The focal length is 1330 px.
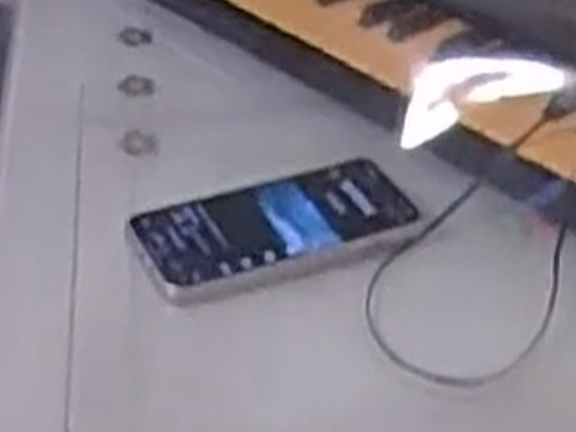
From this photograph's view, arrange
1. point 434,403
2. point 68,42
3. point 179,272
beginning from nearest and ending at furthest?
point 434,403, point 179,272, point 68,42

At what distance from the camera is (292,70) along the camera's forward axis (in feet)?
3.02

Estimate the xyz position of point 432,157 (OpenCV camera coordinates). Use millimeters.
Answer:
(91, -36, 831)

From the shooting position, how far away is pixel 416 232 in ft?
2.58

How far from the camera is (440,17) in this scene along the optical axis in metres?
0.90

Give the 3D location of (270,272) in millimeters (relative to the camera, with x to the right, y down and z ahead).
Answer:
(-9, 31, 752)

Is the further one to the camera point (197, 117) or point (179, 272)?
point (197, 117)

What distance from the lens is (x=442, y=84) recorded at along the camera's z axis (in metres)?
0.86

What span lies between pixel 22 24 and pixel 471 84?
0.37 metres

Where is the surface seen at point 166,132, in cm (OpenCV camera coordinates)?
(-7.9, -5.6, 88.8)

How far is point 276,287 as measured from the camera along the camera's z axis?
752 millimetres

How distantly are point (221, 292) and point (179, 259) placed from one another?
29 millimetres

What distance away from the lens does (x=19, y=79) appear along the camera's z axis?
956 millimetres

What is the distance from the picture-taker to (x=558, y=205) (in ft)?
2.60

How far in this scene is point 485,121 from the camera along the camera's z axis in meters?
0.82

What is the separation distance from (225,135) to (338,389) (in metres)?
0.25

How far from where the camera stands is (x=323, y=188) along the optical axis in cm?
81.8

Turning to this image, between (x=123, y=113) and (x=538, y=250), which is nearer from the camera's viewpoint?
(x=538, y=250)

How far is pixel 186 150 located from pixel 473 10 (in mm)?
216

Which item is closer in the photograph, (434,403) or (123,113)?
(434,403)

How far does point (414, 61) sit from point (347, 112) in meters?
0.06

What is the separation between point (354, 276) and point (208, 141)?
0.586 ft

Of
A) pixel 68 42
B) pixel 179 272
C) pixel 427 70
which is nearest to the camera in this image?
pixel 179 272
